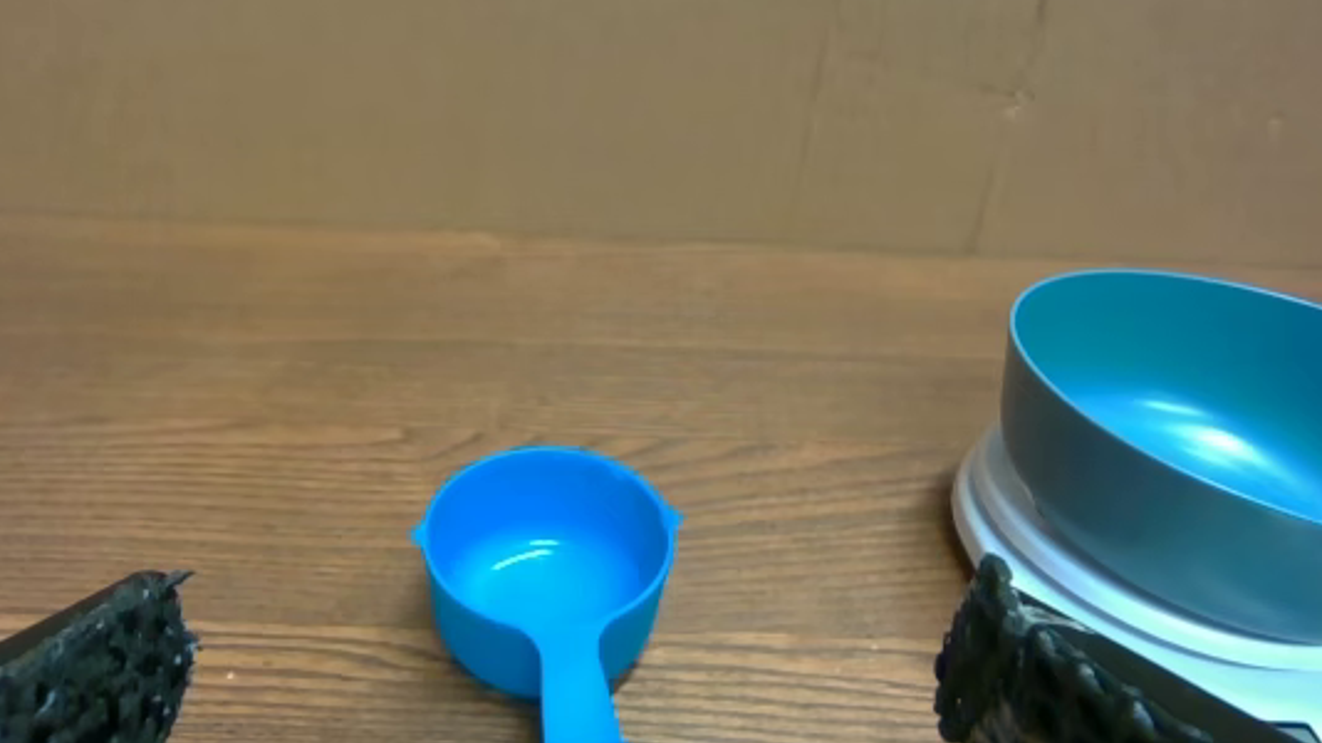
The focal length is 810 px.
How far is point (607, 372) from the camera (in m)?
0.451
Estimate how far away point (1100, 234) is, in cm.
61.9
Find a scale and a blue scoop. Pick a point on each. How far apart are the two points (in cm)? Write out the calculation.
Scale: at (1298, 682), depth ~ 26.1 cm
Blue scoop: at (548, 528), depth ~ 32.3 cm
Gap across the image ~ 25.1 cm
Depth gap = 32.3 - 26.1 = 6.2 cm
Total distance = sqrt(gap across the image**2 + depth gap**2) = sqrt(25.1**2 + 6.2**2) = 25.9 cm
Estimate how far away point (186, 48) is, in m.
0.543
